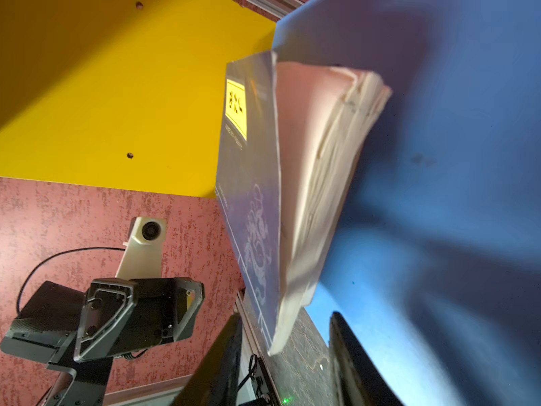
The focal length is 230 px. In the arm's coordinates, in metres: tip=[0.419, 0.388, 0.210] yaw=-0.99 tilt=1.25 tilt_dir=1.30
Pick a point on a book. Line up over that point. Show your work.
Book: at (295, 207)
Spot straight below the gripper: (361, 318)
Gap right in the picture: about 0.025 m, ignoring height (the point only appears left of the landing spot because of the viewpoint)
Gap up in the picture: about 0.041 m
Picture right, in the arm's axes = (cos(yaw), sin(yaw)) = (cos(-0.99), sin(-0.99)) = (0.549, -0.836)
Picture up, in the arm's axes = (-sin(yaw), cos(yaw)) = (0.836, 0.549)
Move = gap right * picture right + gap up * picture up = 0.025 * (0.549, -0.836) + 0.041 * (0.836, 0.549) = (0.048, 0.002) m
Target = tip + move = (0.419, 0.388) + (0.048, 0.002) = (0.467, 0.390) m
Distance to move = sqrt(0.048^2 + 0.002^2) = 0.048 m
Already lined up (within 0.02 m)? 0.048 >= 0.02, so no
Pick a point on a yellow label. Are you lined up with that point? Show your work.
Yellow label: at (234, 107)
Spot straight below the gripper: (361, 318)
Gap right in the picture: about -0.019 m
Gap up in the picture: about 0.110 m
Picture right, in the arm's axes = (cos(yaw), sin(yaw)) = (cos(-0.99), sin(-0.99)) = (0.549, -0.836)
Picture up, in the arm's axes = (-sin(yaw), cos(yaw)) = (0.836, 0.549)
Move = gap right * picture right + gap up * picture up = -0.019 * (0.549, -0.836) + 0.110 * (0.836, 0.549) = (0.082, 0.076) m
Target = tip + move = (0.419, 0.388) + (0.082, 0.076) = (0.501, 0.464) m
Distance to move = sqrt(0.082^2 + 0.076^2) = 0.112 m
Lined up (within 0.02 m)? 0.112 >= 0.02, so no
